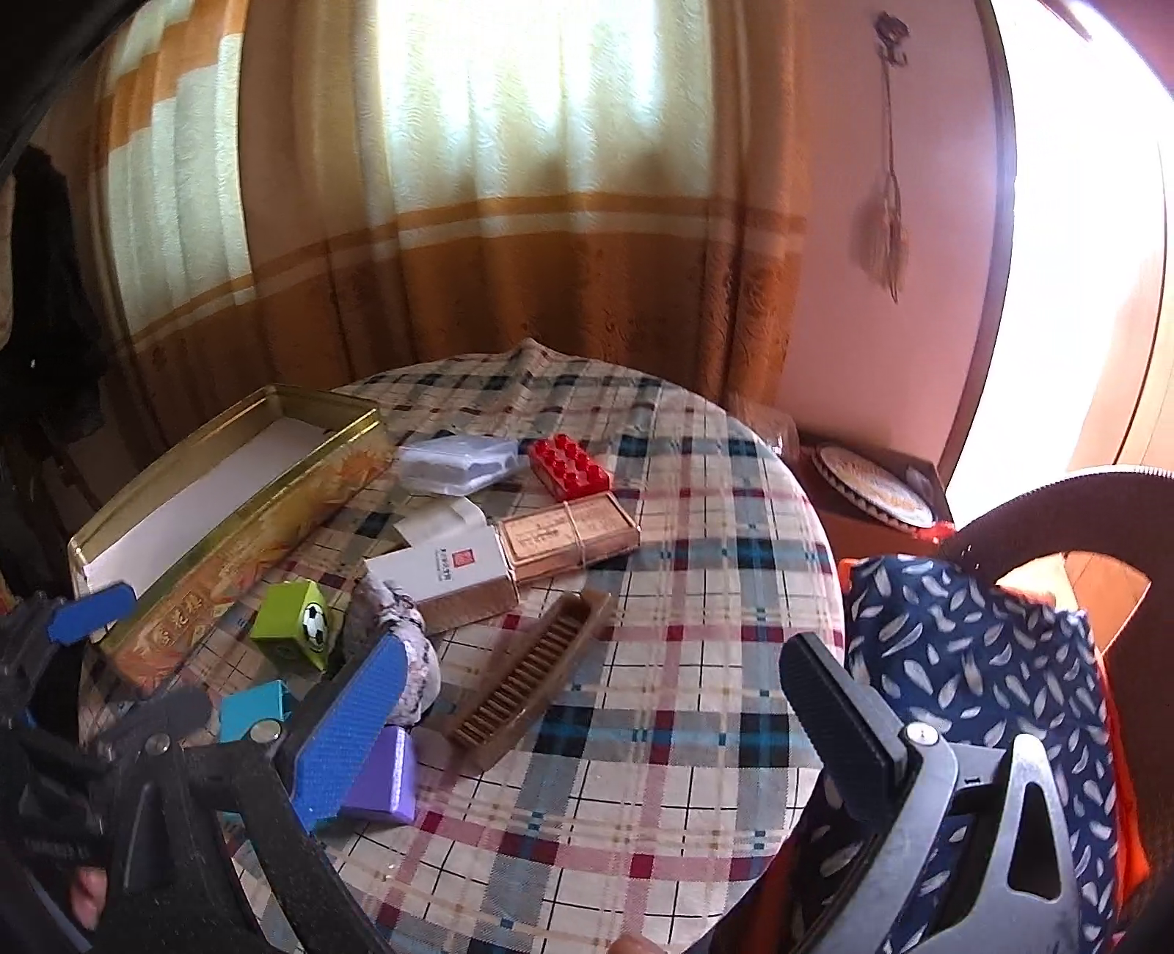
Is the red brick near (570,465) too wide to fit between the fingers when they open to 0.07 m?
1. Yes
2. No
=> 2
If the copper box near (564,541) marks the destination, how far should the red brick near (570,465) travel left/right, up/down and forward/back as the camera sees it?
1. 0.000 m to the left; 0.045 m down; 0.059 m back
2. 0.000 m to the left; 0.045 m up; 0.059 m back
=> 1
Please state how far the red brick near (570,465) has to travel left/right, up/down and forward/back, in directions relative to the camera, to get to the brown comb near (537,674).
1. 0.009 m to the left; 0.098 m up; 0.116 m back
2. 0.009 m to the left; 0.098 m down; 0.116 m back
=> 2
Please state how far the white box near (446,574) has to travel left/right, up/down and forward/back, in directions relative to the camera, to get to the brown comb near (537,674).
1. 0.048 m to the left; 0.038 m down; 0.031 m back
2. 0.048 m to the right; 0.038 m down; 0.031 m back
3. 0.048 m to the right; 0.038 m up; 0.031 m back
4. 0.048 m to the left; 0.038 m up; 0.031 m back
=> 2
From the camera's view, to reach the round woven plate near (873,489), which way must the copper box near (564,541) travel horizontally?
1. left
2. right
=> 2
